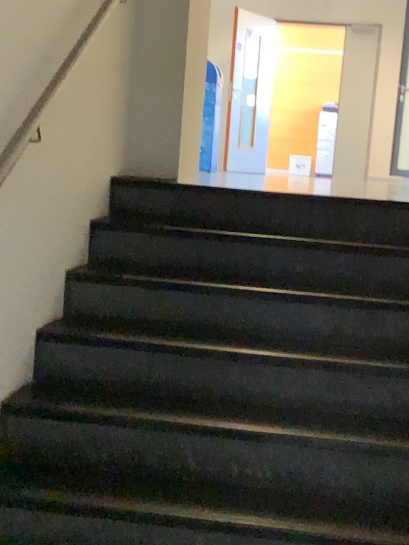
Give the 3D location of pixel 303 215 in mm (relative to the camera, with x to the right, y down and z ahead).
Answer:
(399, -228, 3460)

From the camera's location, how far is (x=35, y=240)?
2.78 metres

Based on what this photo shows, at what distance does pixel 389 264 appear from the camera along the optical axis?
3241mm

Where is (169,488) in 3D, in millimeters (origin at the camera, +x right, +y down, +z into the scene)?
(-100, 619, 2501)

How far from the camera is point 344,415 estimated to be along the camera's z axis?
2669 millimetres

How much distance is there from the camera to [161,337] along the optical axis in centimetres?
298

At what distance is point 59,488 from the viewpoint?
2458 millimetres

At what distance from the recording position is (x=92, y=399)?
276 centimetres

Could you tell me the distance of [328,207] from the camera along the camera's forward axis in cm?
348

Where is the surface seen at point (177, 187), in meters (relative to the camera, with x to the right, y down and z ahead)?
(-0.11, -0.36, 3.66)

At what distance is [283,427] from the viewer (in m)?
2.61

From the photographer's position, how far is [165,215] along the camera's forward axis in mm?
3542
